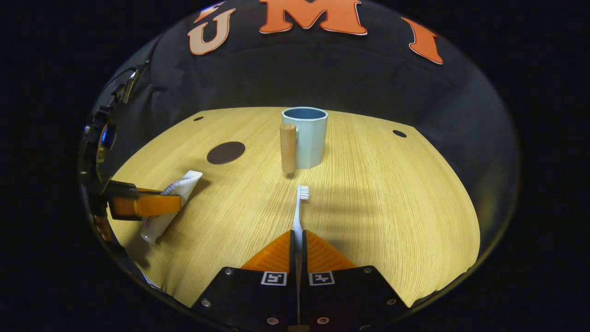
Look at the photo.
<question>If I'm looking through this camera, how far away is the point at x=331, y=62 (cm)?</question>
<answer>31.3 cm</answer>
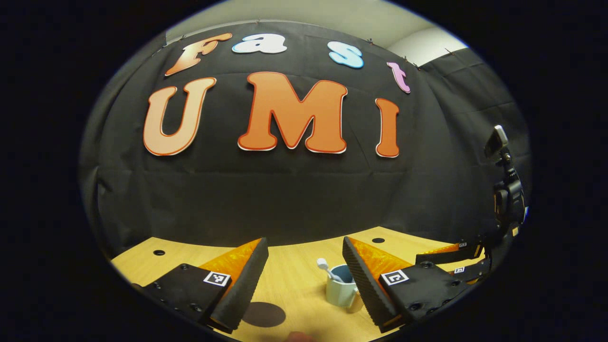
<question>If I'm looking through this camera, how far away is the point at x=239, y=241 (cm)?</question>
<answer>44.1 cm</answer>
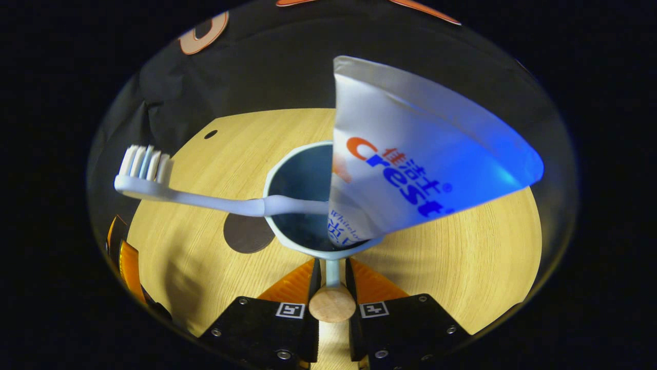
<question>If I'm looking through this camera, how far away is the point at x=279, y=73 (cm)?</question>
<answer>35.7 cm</answer>
